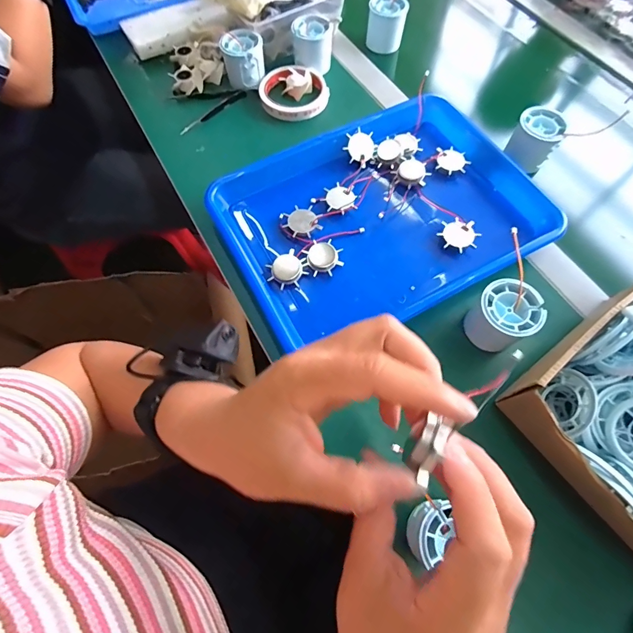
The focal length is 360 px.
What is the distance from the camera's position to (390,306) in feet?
1.223

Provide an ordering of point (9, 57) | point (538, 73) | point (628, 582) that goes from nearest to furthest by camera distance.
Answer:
point (628, 582), point (9, 57), point (538, 73)

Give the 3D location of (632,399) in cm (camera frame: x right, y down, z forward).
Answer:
(23.8, 6.2, 27.4)

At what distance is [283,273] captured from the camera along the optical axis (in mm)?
384

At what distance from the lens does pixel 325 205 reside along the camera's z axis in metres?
0.417

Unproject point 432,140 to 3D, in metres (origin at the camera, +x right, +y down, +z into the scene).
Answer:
(0.145, -0.220, 0.456)

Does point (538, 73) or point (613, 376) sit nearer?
point (613, 376)

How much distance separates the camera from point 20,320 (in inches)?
29.35

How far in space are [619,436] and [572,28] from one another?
0.654 metres

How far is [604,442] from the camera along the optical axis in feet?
0.906

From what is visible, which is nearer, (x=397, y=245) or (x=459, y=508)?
(x=459, y=508)

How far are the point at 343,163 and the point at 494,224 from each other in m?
0.191

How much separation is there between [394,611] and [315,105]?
52.3 cm

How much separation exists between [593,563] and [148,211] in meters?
0.884

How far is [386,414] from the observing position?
215 millimetres

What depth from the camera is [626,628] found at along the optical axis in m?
0.275

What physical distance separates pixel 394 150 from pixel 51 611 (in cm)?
48.6

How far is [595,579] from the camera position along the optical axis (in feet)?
0.948

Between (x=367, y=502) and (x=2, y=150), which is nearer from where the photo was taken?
(x=367, y=502)

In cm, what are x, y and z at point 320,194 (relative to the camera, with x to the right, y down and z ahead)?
(0.5, -14.9, 44.3)

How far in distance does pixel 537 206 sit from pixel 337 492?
0.398m

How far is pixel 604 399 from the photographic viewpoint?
0.283 m

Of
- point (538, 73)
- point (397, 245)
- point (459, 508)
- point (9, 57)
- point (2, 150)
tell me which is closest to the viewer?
point (459, 508)
